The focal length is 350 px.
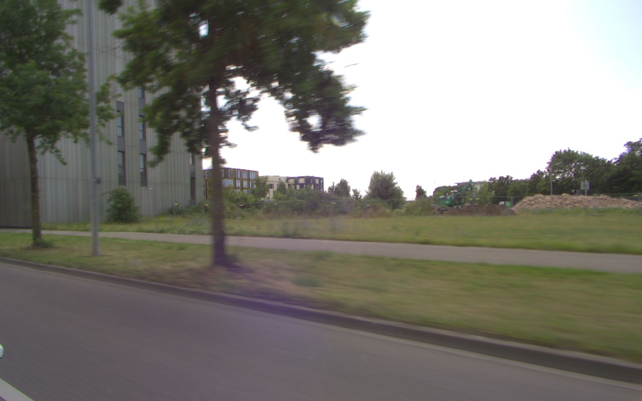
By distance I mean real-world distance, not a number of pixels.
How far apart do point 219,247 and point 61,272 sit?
13.7ft

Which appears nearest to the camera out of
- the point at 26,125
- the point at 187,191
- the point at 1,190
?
the point at 26,125

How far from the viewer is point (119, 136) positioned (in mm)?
35272

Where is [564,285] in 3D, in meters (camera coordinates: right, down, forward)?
(4.40, 1.49, 6.42)

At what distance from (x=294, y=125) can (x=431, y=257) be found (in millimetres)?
5075

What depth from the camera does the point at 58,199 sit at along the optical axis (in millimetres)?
30343

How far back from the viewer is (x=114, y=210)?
30.1m

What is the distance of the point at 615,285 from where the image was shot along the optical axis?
6404 millimetres

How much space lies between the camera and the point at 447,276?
743 cm

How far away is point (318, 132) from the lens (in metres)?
7.06

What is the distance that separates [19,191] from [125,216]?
959cm

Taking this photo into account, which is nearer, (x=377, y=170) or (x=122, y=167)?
(x=122, y=167)

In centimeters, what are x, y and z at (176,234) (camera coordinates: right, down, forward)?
(-740, 169, 1780)

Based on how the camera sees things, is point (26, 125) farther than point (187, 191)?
No

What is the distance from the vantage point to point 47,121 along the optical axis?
1182 centimetres

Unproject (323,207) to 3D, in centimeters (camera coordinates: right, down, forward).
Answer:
(21, 75, 4022)

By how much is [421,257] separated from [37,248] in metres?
13.1

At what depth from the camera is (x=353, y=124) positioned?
21.2ft

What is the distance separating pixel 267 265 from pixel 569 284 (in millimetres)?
6359

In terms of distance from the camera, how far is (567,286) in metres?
6.39

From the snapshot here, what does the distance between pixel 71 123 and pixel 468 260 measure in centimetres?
1288

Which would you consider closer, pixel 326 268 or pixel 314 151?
pixel 314 151

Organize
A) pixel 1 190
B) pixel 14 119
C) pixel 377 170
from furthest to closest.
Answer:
pixel 377 170
pixel 1 190
pixel 14 119
